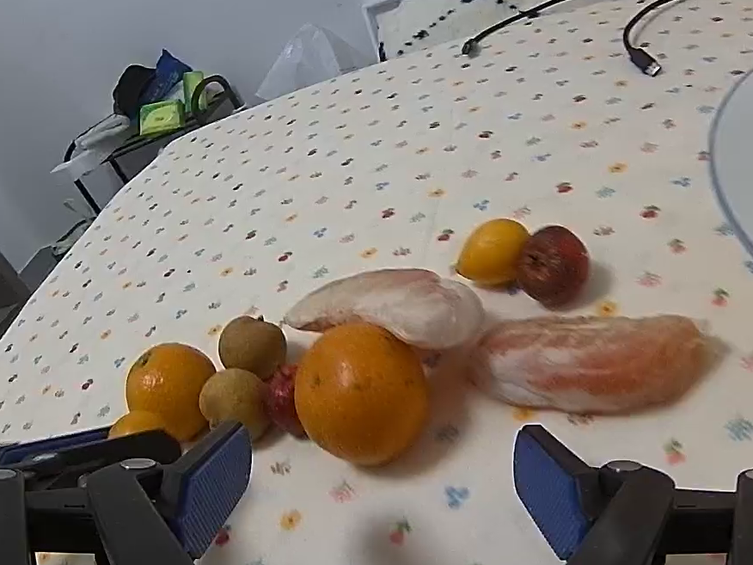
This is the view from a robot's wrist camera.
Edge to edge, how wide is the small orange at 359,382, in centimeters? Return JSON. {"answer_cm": 4}
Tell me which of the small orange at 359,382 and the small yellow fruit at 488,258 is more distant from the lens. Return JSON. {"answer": "small yellow fruit"}
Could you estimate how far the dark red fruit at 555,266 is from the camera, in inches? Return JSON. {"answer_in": 8}
